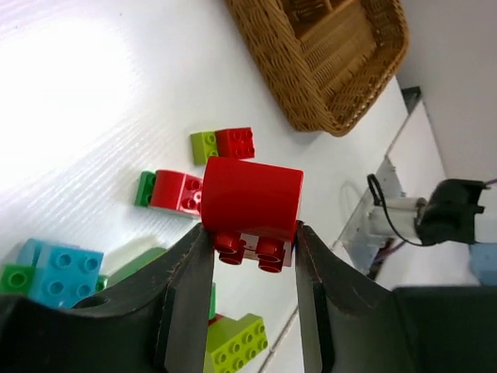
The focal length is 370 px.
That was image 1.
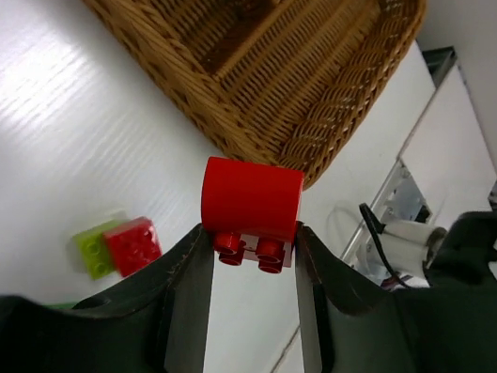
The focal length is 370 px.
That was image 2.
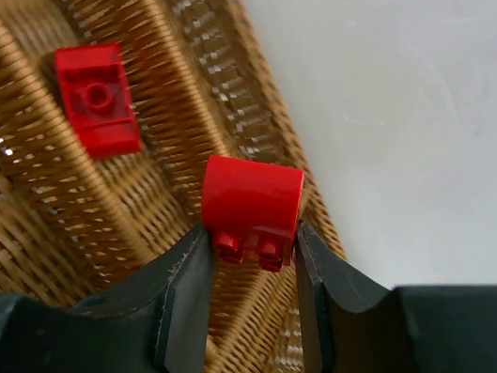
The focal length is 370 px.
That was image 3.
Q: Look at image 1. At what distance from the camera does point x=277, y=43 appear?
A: approximately 387 mm
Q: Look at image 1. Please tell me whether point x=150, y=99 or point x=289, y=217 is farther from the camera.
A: point x=150, y=99
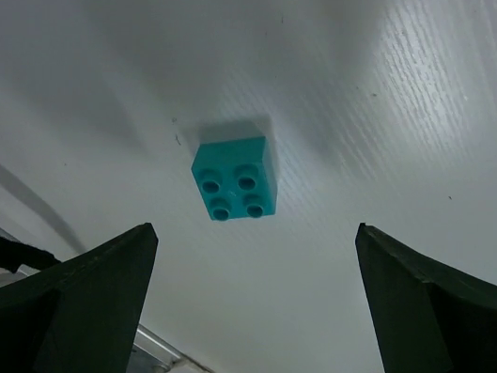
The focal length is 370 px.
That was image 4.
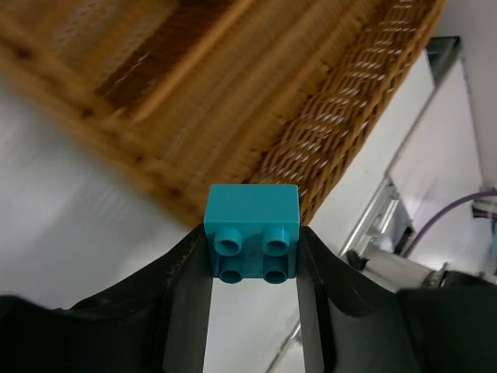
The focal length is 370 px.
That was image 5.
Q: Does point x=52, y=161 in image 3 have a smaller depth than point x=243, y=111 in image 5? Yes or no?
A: yes
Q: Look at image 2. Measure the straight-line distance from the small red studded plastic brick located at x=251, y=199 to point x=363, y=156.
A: approximately 361 mm
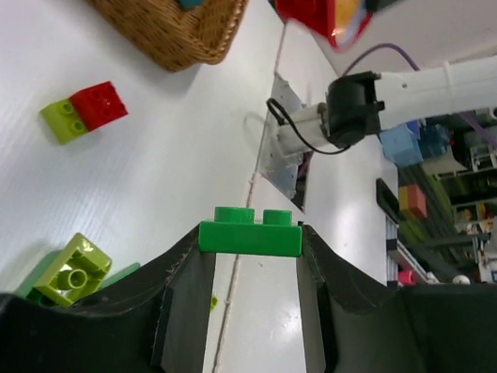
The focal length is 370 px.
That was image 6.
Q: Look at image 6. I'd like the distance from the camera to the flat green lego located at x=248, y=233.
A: approximately 114 mm
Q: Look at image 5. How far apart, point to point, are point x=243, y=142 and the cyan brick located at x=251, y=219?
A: approximately 139 mm
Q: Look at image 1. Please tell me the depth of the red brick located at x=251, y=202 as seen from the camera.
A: approximately 120 mm
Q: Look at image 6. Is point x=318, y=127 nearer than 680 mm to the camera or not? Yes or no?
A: yes
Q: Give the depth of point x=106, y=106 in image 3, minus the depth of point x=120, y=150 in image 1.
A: -120 mm
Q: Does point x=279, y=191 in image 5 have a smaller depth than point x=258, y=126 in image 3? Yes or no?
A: yes
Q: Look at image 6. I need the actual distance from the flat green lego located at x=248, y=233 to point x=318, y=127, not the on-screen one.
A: approximately 441 mm
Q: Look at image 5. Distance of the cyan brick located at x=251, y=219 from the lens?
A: approximately 123 mm
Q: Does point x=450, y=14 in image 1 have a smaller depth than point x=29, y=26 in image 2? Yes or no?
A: no
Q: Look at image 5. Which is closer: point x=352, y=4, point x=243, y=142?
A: point x=243, y=142
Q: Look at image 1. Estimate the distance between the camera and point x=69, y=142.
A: approximately 291 mm
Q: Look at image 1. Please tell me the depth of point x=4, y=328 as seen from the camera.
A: approximately 37 mm
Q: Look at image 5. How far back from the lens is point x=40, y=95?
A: approximately 127 mm
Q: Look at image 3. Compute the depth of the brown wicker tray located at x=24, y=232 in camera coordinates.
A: approximately 180 mm
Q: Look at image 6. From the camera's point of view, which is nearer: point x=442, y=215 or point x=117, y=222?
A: point x=117, y=222
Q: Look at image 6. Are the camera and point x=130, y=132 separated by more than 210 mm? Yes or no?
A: yes
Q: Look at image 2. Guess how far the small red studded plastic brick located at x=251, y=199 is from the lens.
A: approximately 120 mm
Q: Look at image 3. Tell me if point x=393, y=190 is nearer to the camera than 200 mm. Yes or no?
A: no
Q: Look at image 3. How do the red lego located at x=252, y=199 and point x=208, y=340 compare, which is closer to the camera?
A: the red lego located at x=252, y=199
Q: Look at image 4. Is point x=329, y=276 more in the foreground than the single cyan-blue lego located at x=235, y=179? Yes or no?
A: no
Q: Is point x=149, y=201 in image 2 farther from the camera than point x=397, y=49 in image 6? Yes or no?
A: no
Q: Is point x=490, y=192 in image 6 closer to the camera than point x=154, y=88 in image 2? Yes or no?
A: no
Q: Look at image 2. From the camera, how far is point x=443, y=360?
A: approximately 29 mm
